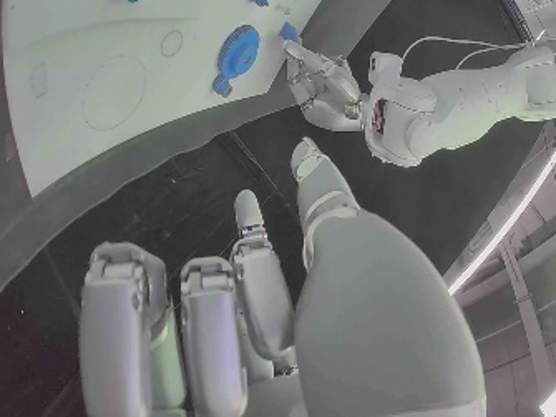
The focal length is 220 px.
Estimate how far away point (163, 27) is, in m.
0.13
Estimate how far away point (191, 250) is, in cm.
70.0
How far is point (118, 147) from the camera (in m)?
0.17
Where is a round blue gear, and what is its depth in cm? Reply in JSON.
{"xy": [239, 50], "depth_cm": 22.1}
